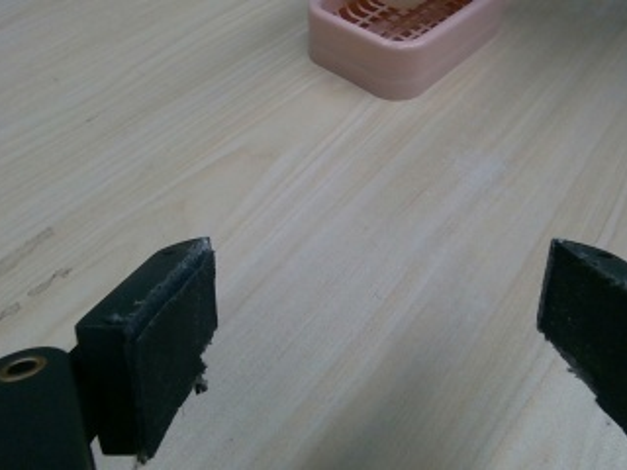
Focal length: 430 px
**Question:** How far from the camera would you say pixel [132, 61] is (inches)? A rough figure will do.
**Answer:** Maybe 11 inches.

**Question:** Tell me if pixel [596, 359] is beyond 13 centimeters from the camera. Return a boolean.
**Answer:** false

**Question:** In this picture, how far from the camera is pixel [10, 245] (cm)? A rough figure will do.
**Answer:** Depth: 20 centimeters.

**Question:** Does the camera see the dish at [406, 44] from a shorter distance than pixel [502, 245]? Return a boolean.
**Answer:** false

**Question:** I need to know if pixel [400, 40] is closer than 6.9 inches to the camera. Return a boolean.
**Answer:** false

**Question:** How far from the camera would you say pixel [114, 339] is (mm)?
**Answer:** Maybe 65 millimeters.

